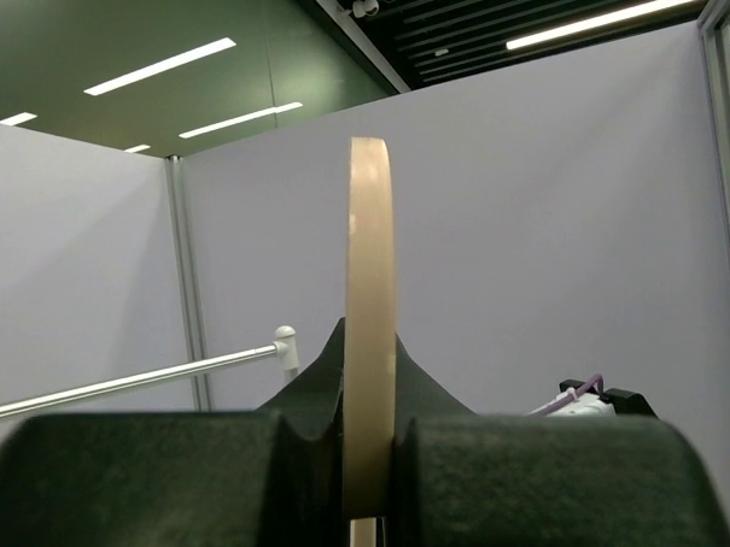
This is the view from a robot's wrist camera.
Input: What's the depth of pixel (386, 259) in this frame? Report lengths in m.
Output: 0.080 m.
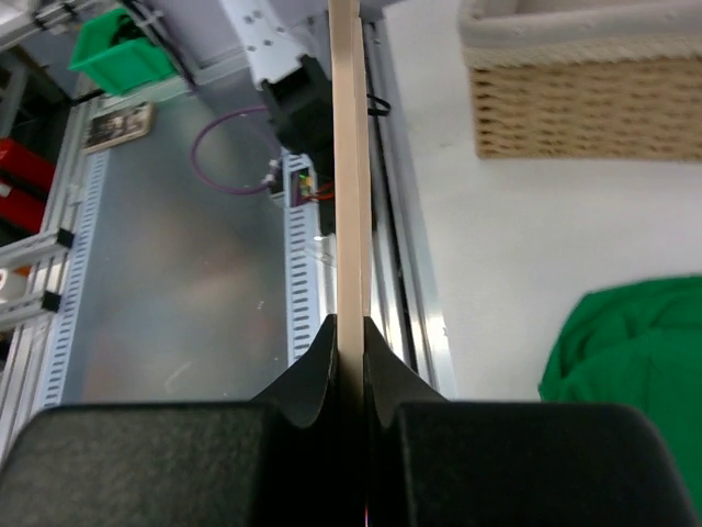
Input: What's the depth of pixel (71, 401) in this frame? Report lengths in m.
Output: 0.550 m.
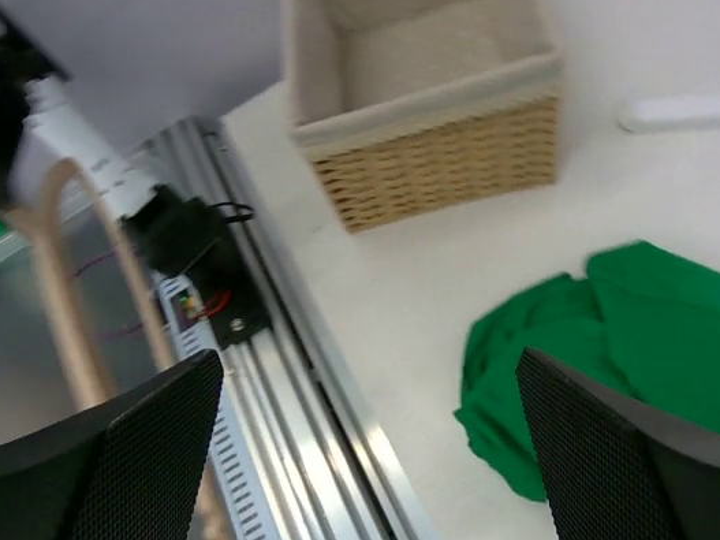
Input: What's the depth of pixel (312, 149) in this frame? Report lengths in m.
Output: 0.504 m.
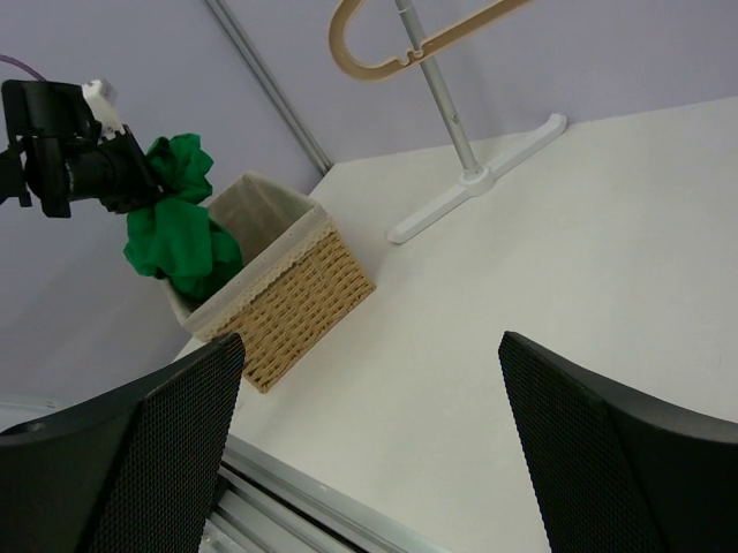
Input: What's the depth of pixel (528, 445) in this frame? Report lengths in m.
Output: 0.123 m.
